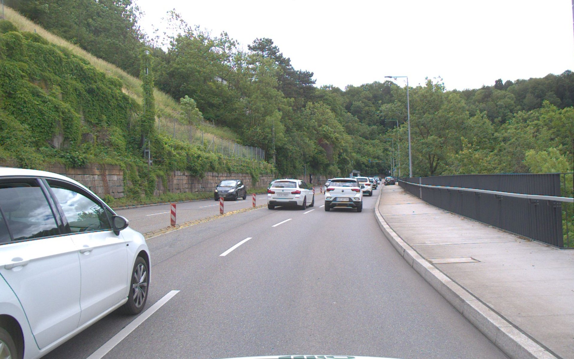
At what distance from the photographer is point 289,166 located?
6537 centimetres

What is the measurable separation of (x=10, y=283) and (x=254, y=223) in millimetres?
13698

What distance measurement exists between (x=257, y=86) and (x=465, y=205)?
51.8m

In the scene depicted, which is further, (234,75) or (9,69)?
(234,75)

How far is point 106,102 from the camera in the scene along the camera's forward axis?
27.4m

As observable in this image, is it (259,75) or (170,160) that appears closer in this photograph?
(170,160)

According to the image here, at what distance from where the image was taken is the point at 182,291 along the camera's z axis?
6.65 m

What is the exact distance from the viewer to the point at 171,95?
6546 centimetres

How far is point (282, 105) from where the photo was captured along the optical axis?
77.9 metres

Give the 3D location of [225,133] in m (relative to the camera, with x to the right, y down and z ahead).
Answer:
(-8.62, -5.29, 62.93)

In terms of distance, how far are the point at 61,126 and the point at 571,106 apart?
2648cm

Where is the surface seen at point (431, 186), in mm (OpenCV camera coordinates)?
(6219, 412, 21472)

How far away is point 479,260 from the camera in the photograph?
7.91 metres

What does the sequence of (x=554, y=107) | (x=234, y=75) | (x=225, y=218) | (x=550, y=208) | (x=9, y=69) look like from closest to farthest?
(x=550, y=208) < (x=225, y=218) < (x=9, y=69) < (x=554, y=107) < (x=234, y=75)

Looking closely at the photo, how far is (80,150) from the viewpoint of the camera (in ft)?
74.0

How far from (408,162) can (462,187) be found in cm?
3507

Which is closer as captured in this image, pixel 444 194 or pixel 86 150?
pixel 444 194

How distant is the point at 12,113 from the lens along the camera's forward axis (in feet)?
65.4

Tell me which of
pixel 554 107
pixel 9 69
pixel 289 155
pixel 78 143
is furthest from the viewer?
pixel 289 155

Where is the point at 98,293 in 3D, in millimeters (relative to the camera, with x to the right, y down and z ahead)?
(-1676, 964, 4180)

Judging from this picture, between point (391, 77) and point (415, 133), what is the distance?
778cm

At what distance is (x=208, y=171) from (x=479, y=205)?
26559mm

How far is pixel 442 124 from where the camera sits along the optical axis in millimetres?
45178
